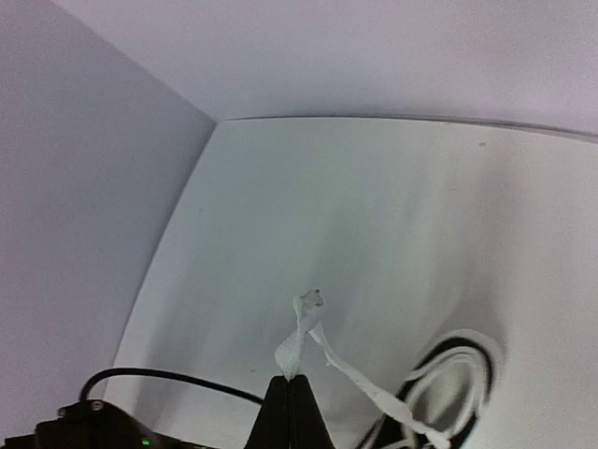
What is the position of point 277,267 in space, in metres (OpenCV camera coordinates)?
(-0.019, 0.056, 0.422)

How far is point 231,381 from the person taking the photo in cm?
39.5

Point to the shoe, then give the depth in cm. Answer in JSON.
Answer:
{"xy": [447, 367], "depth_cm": 23.0}

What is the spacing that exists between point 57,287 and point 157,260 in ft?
0.69

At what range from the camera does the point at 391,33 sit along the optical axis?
0.27 metres

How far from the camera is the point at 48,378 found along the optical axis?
0.46m

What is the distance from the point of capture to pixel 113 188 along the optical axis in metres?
0.52

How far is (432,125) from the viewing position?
0.36 m

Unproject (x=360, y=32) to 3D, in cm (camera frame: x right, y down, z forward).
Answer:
(7.1, -20.1, 28.9)

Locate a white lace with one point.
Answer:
(305, 323)

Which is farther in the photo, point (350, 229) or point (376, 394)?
point (350, 229)

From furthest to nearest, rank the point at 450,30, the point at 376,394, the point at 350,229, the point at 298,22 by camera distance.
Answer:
1. the point at 350,229
2. the point at 298,22
3. the point at 376,394
4. the point at 450,30

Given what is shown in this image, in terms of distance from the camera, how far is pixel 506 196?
280 mm

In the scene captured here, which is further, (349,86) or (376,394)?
(349,86)

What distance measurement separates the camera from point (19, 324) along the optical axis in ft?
1.34

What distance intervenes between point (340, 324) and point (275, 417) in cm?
28.6

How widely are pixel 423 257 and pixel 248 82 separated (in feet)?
1.20

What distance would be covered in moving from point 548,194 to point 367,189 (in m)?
0.21

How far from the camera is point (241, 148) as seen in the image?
1.894 ft
